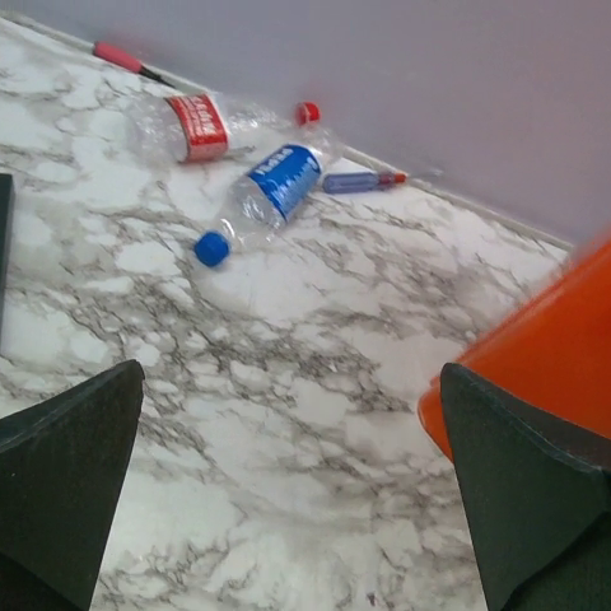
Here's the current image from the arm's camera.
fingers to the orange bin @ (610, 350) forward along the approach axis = 10 cm.
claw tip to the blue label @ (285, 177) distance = 40 cm.
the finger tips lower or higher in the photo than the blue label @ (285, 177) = Lower.
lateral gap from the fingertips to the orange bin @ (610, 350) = 19 cm to the right.
